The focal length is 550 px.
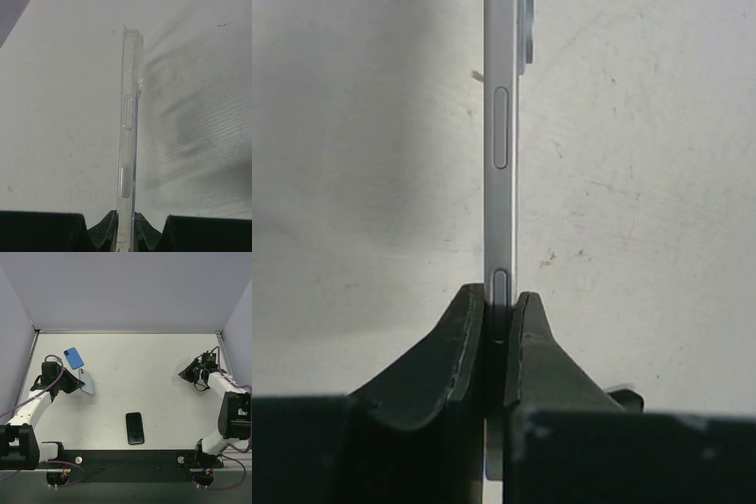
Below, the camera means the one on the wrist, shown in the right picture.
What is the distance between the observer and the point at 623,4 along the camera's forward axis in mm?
288

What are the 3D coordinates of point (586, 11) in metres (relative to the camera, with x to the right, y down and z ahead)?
(0.042, -0.122, 0.273)

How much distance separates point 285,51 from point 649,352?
33.0 centimetres

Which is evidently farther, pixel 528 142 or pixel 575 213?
pixel 575 213

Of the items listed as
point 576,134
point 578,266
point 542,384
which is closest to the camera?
point 542,384

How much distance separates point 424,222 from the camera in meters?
0.252

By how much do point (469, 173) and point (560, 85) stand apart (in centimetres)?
6.9

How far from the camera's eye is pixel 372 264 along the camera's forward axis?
242 mm

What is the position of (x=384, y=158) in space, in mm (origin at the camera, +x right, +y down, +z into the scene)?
(-50, -39, 229)

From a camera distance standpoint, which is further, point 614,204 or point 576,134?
point 614,204

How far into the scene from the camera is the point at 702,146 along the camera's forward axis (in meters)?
0.378

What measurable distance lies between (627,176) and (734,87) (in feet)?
0.400

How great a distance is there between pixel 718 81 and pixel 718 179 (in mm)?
74

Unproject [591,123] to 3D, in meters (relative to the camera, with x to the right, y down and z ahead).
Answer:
(0.049, -0.071, 0.301)

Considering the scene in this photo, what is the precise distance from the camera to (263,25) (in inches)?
7.27

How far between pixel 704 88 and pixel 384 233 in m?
0.243

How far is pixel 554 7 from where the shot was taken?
0.852ft

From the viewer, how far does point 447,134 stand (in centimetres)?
24.4

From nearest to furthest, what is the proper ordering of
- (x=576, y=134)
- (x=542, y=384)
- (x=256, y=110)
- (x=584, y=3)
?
(x=542, y=384) < (x=256, y=110) < (x=584, y=3) < (x=576, y=134)

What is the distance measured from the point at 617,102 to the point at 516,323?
8.89 inches

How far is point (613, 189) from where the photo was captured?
0.331 metres

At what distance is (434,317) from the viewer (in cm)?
27.3

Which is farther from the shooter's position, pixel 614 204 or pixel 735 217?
pixel 735 217
